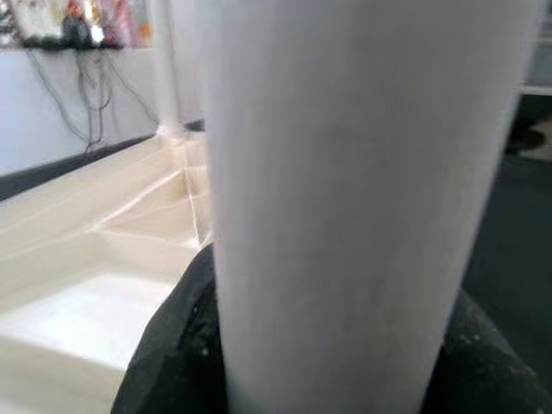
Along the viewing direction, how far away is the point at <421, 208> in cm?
5.2 cm
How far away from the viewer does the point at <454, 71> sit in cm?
4.5 cm
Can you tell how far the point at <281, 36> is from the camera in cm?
4.4 cm
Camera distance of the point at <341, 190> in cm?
5.1 cm
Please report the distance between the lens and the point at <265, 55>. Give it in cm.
4.6 cm
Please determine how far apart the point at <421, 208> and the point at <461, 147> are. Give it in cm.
1.0 cm
